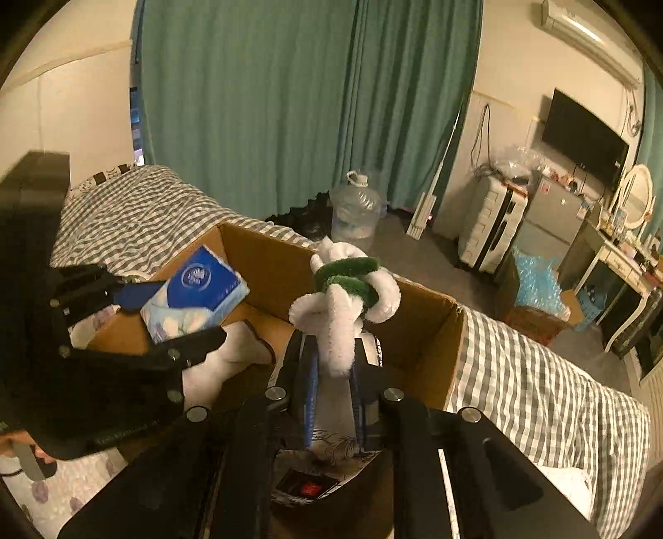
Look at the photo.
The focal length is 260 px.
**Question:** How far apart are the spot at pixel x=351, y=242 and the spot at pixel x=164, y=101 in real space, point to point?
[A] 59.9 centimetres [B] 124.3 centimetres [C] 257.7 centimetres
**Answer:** [B]

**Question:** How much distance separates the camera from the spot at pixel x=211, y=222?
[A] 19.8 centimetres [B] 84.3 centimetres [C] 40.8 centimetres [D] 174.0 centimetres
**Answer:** [C]

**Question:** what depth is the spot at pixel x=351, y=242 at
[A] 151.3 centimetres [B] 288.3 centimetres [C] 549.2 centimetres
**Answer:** [A]

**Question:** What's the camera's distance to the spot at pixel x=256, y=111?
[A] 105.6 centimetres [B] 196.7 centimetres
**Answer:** [A]

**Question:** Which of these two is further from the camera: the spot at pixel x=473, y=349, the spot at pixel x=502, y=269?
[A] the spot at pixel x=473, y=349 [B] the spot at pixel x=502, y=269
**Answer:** [B]

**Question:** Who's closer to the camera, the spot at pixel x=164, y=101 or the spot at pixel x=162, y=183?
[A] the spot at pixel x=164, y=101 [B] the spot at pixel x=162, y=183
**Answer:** [B]

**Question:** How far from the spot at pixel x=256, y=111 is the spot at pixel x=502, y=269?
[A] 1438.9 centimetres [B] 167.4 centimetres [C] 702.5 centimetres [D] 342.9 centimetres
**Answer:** [B]

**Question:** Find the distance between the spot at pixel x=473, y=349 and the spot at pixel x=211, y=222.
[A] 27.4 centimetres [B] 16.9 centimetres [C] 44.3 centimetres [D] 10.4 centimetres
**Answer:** [C]

